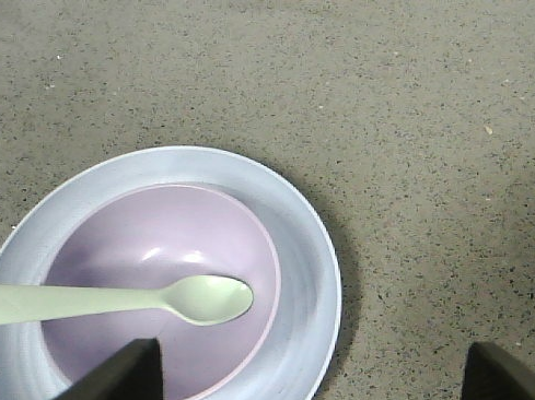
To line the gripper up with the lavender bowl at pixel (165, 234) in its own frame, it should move 97 mm to the left and 50 mm down.
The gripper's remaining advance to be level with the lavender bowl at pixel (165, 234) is 235 mm.
